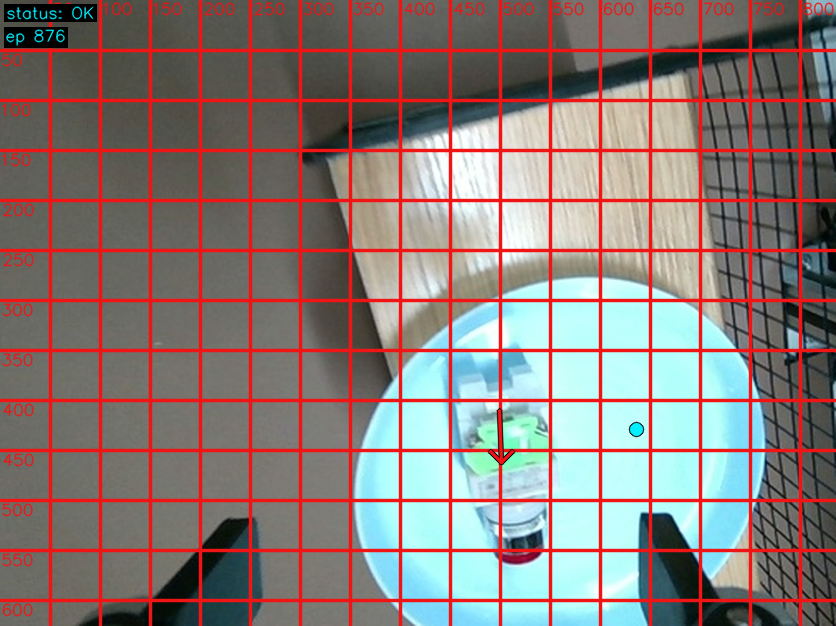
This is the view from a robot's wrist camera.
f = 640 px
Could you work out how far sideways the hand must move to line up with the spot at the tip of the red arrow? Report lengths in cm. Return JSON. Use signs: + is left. {"left_cm": -1.3}
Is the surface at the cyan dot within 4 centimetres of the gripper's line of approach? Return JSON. {"value": false}
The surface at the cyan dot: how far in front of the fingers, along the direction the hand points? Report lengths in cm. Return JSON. {"value_cm": 14.1}
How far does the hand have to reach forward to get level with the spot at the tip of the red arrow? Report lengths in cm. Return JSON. {"value_cm": 9.4}
